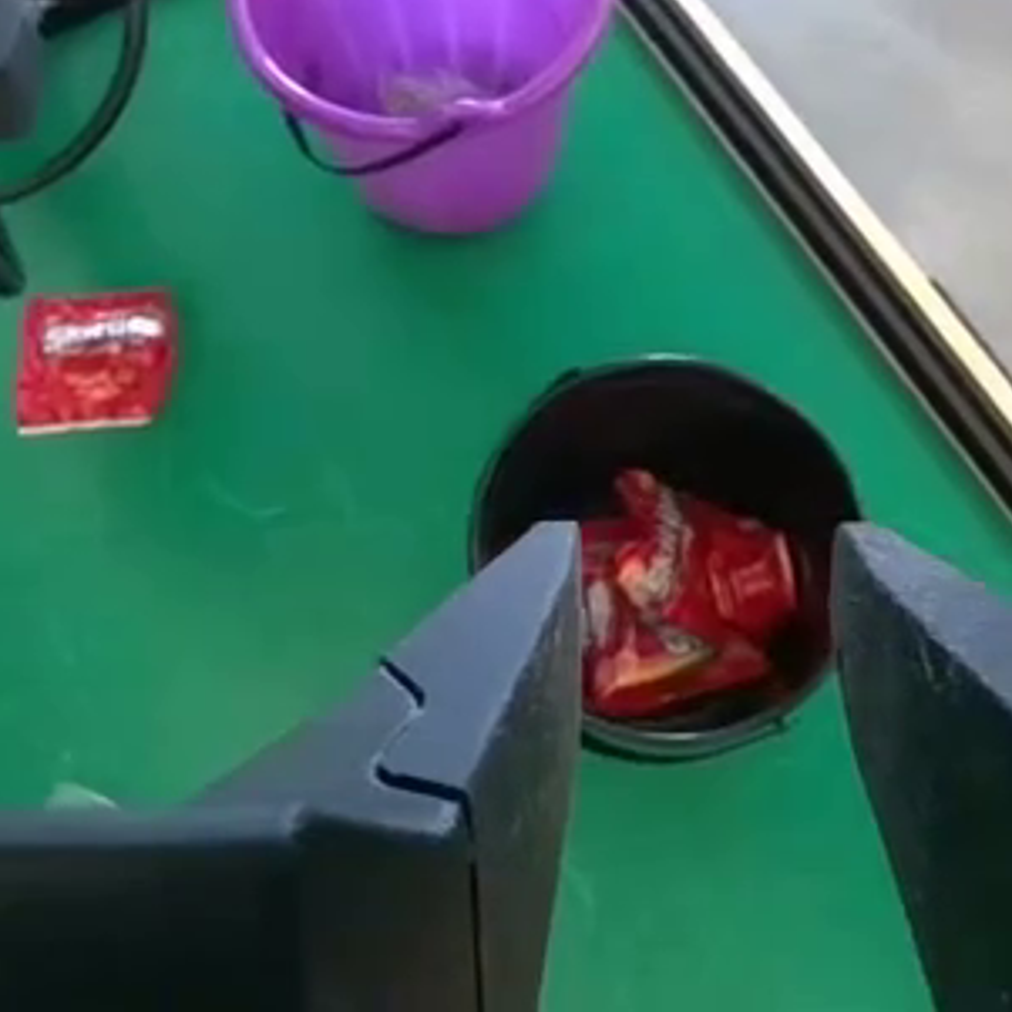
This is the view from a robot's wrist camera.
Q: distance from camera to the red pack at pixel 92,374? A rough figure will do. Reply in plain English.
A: Around 535mm.
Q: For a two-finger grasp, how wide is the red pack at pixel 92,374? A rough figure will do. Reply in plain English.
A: Something like 74mm.
